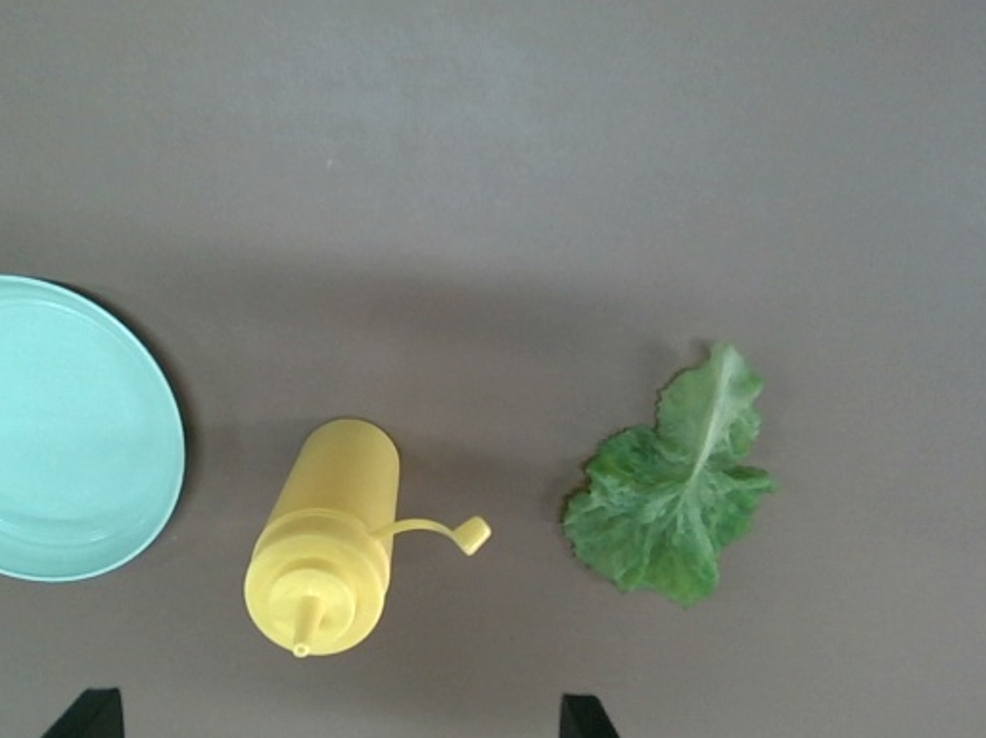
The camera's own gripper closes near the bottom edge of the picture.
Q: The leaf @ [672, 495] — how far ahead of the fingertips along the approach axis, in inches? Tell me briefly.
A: The leaf @ [672, 495] is 11.5 inches ahead.
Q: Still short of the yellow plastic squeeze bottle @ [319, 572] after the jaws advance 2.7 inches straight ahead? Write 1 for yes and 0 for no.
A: 1
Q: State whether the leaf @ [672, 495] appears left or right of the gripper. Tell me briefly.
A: right
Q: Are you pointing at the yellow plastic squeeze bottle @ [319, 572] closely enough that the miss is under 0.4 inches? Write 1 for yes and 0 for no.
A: 0
